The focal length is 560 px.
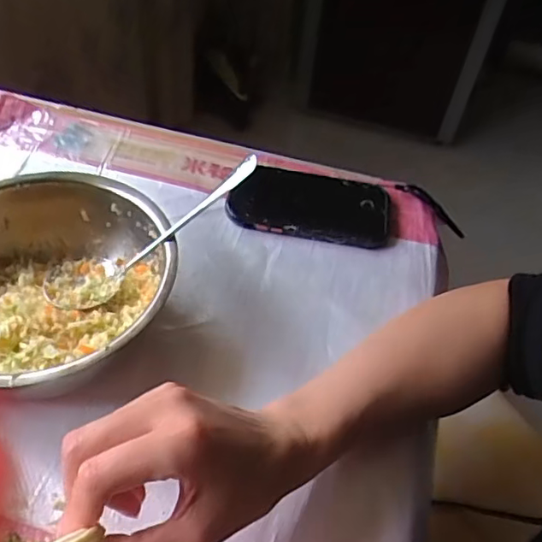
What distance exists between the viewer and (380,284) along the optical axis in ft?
1.626

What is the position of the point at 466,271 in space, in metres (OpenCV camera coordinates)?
(0.649, 0.001, 1.860)

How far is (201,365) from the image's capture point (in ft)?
1.394

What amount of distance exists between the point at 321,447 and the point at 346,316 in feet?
0.527

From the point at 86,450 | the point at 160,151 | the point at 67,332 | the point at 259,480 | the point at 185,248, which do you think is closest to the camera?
the point at 86,450

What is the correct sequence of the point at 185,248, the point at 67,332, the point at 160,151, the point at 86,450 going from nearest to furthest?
the point at 86,450 < the point at 67,332 < the point at 185,248 < the point at 160,151

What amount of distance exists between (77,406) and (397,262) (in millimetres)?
299

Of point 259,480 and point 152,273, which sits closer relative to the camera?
point 259,480

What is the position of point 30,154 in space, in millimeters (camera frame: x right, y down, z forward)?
(-243, -118, 564)

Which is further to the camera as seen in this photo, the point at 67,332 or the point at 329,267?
the point at 329,267

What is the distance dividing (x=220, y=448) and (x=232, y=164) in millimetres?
388

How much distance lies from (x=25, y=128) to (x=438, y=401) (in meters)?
0.496

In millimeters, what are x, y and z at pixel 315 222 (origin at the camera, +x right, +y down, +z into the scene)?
(41, -45, 526)

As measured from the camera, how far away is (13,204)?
0.442 meters

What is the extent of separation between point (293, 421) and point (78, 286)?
19.5 cm

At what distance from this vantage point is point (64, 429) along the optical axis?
37.9 cm

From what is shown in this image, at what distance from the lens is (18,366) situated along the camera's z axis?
34.9 cm

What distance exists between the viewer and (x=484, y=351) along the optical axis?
395mm

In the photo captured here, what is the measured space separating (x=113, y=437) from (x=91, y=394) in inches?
5.83

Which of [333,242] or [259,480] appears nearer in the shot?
[259,480]

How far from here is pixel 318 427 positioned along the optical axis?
0.328 metres

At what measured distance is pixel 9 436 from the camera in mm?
375

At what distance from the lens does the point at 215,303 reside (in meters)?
0.459
